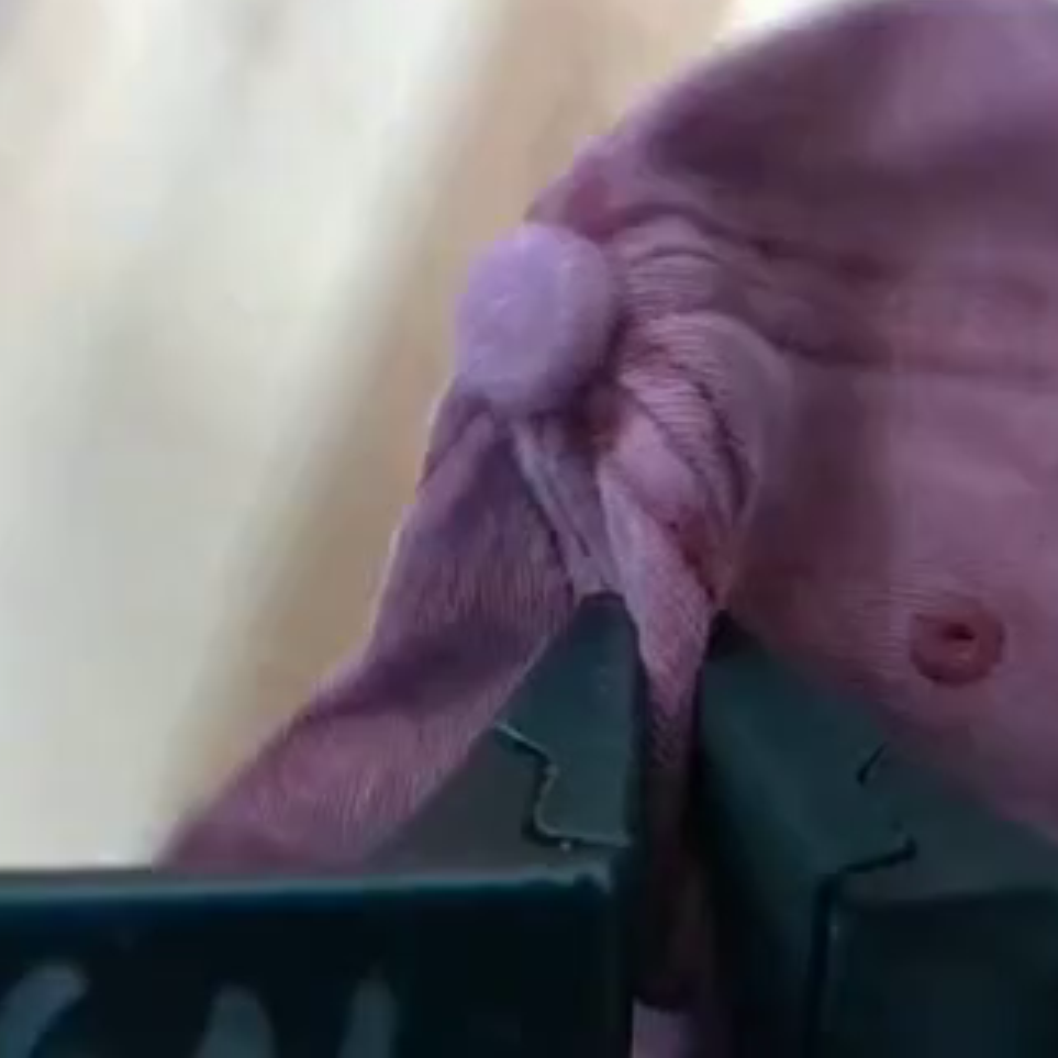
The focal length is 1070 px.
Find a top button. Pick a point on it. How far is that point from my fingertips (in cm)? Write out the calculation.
Where the fingertips would meet: pixel (680, 660), depth ≈ 11.0 cm
Top button: pixel (532, 314), depth ≈ 11.5 cm
Forward = object depth − fingertip depth = 11.5 − 11.0 = 0.5 cm
Right of the fingertips ≈ -1.5 cm
Down from the fingertips ≈ -3.6 cm
Straight-line distance = √(forward² + right² + down²) = √(0.5² + (-1.5)² + (-3.6)²) = 3.9 cm
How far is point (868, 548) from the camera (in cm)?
12.7
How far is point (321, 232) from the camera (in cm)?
16.8
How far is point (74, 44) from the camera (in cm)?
17.1
